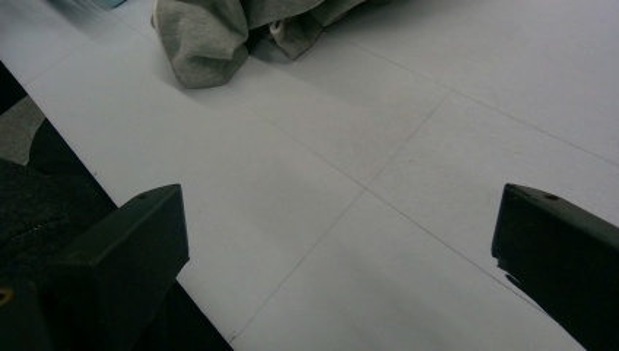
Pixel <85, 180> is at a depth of 224 millimetres.
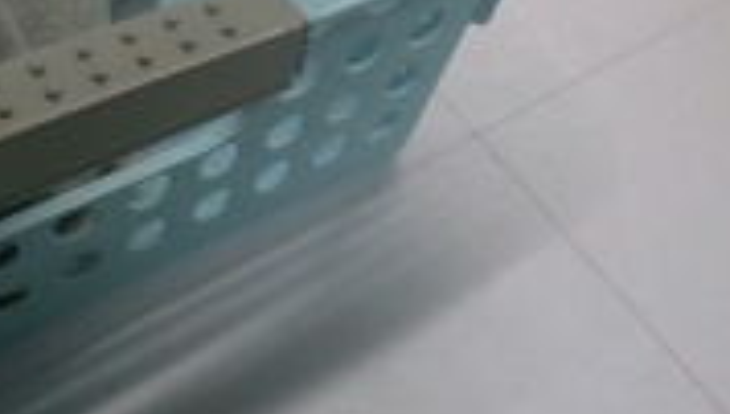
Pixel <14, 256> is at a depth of 151 millimetres.
